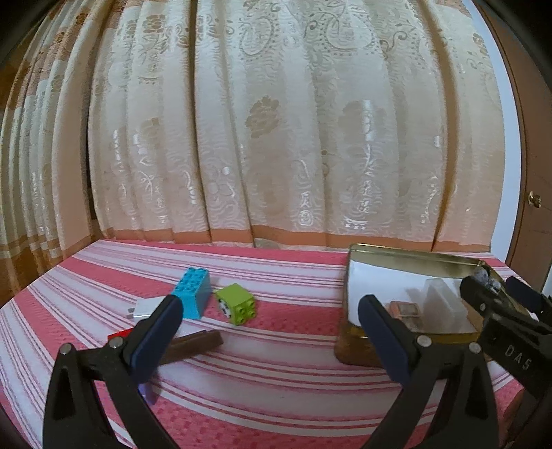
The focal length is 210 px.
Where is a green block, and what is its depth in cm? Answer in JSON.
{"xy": [236, 303], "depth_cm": 22.8}
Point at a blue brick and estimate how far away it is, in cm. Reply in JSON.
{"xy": [194, 290], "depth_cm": 23.3}
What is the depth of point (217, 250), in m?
0.432
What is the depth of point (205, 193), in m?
0.403
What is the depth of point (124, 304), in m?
0.246
